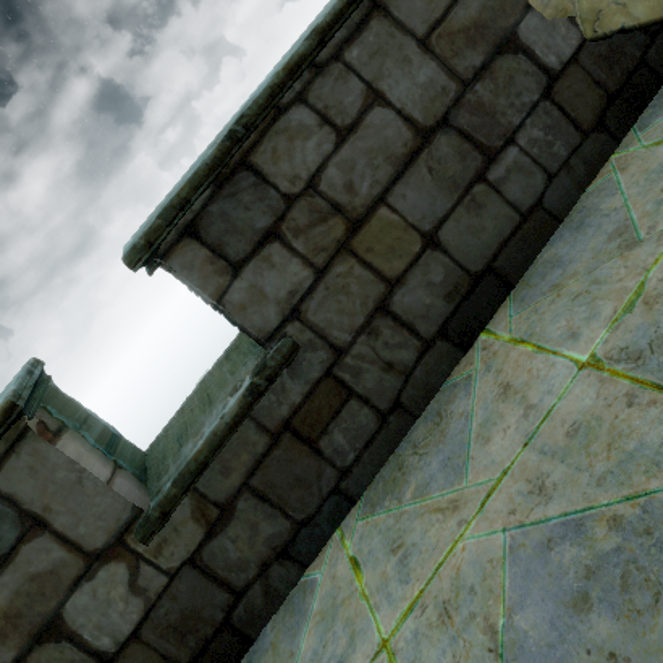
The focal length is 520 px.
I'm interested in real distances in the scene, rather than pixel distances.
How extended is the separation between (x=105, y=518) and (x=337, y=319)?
55.7 inches

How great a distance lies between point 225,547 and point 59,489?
821mm

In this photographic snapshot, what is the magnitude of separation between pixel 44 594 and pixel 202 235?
1.78 meters

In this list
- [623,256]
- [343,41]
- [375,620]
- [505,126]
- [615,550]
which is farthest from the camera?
[505,126]

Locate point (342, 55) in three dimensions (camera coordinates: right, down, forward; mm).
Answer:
(50, -1370, 2421)

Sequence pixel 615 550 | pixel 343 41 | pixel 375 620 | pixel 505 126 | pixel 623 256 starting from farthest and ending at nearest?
pixel 505 126
pixel 343 41
pixel 623 256
pixel 375 620
pixel 615 550

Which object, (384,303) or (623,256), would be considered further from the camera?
(384,303)

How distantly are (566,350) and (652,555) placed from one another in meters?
0.87

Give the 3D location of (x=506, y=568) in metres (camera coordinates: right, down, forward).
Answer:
(0.53, 0.72, 1.79)

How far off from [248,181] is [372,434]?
1.39 meters

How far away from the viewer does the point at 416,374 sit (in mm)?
2730

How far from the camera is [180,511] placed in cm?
251

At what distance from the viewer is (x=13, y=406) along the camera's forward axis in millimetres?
2231

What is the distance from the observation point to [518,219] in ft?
9.05

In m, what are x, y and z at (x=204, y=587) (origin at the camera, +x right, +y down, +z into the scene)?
(-0.62, 1.19, 2.58)

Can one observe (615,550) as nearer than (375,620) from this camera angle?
Yes

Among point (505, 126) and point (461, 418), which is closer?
point (461, 418)

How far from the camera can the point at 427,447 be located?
2.53 meters

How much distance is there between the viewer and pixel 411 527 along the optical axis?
227 centimetres

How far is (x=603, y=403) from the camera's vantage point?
6.16 feet

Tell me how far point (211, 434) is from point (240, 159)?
1.32 meters

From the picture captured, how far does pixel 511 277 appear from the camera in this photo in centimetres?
279

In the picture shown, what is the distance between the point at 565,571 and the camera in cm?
163
